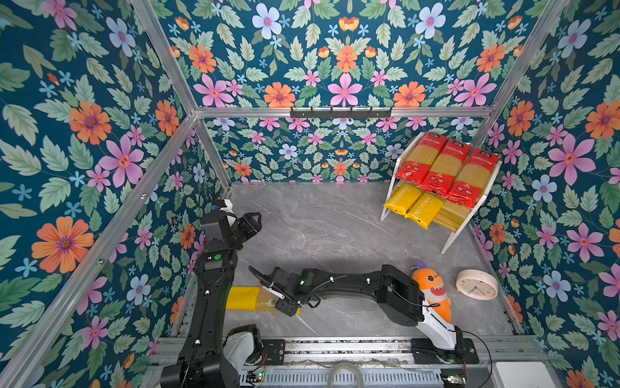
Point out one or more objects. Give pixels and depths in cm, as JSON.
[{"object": "white power box", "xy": [517, 374], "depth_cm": 124.3}]
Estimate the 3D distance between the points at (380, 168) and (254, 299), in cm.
82.7
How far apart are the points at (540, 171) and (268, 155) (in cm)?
104.3
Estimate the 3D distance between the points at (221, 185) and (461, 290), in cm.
119.2
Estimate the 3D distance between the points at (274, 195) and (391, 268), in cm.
79.8
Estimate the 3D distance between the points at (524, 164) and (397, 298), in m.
0.706
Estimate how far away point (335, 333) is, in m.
0.804
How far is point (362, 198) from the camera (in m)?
1.169
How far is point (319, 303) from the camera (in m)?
0.716
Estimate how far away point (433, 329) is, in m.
0.582
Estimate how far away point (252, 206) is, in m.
1.156
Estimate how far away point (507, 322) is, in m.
0.826
